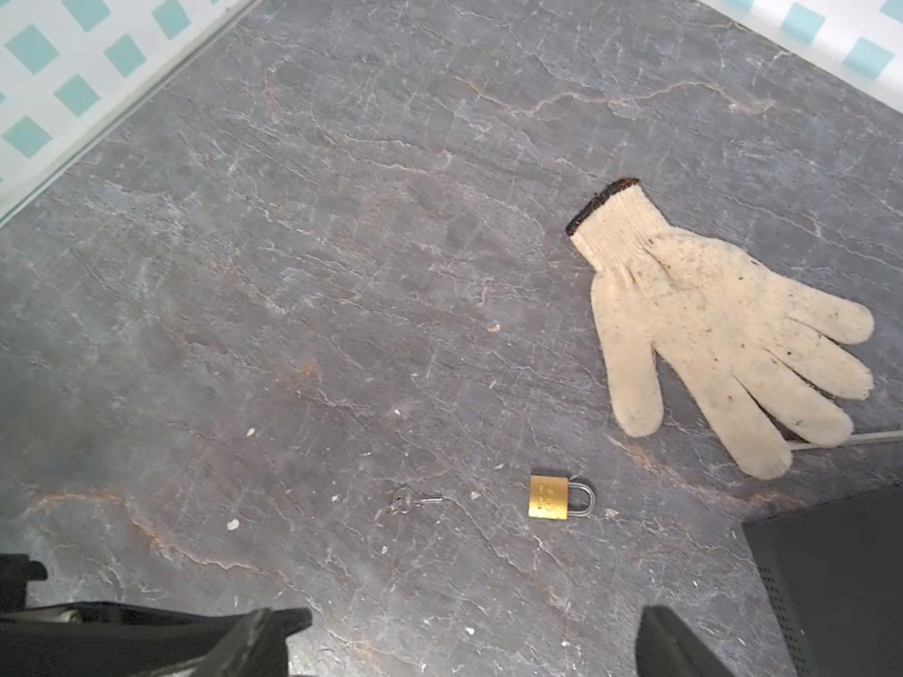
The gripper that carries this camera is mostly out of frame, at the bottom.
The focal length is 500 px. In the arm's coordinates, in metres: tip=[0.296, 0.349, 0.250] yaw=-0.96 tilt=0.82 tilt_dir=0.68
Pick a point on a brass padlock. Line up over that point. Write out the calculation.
Brass padlock: at (549, 499)
Where the gripper would land: (482, 584)
Offset right in the image ≈ 0.043 m
Offset up in the image ≈ 0.048 m
Image right, in the arm's axes = (cos(yaw), sin(yaw)) = (cos(-0.96), sin(-0.96)) = (0.574, -0.819)
Image up, in the arm's axes = (-sin(yaw), cos(yaw)) = (0.819, 0.574)
Move = offset right · image right + offset up · image up = 0.043 · (0.574, -0.819) + 0.048 · (0.819, 0.574) = (0.064, -0.008) m
Goal = tip + move = (0.296, 0.349) + (0.064, -0.008) = (0.360, 0.341) m
Distance to move = √(0.064² + (-0.008)²) = 0.064 m
Lined up before the move (within 0.02 m)? 0.064 ≥ 0.02, so no
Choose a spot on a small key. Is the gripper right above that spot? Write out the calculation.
Small key: at (405, 499)
Where the gripper would land: (482, 584)
Offset right in the image ≈ -0.050 m
Offset up in the image ≈ 0.050 m
Image right, in the arm's axes = (cos(yaw), sin(yaw)) = (cos(-0.96), sin(-0.96)) = (0.574, -0.819)
Image up, in the arm's axes = (-sin(yaw), cos(yaw)) = (0.819, 0.574)
Move = offset right · image right + offset up · image up = -0.050 · (0.574, -0.819) + 0.050 · (0.819, 0.574) = (0.012, 0.070) m
Goal = tip + move = (0.296, 0.349) + (0.012, 0.070) = (0.308, 0.419) m
Distance to move = √(0.012² + 0.070²) = 0.071 m
Lined up (within 0.02 m)? 0.071 ≥ 0.02, so no
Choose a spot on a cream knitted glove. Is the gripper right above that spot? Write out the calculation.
Cream knitted glove: at (688, 298)
Where the gripper would land: (482, 584)
Offset right in the image ≈ 0.148 m
Offset up in the image ≈ 0.173 m
Image right, in the arm's axes = (cos(yaw), sin(yaw)) = (cos(-0.96), sin(-0.96)) = (0.574, -0.819)
Image up, in the arm's axes = (-sin(yaw), cos(yaw)) = (0.819, 0.574)
Move = offset right · image right + offset up · image up = 0.148 · (0.574, -0.819) + 0.173 · (0.819, 0.574) = (0.227, -0.022) m
Goal = tip + move = (0.296, 0.349) + (0.227, -0.022) = (0.523, 0.327) m
Distance to move = √(0.227² + (-0.022)²) = 0.228 m
Lined up (within 0.02 m)? 0.228 ≥ 0.02, so no
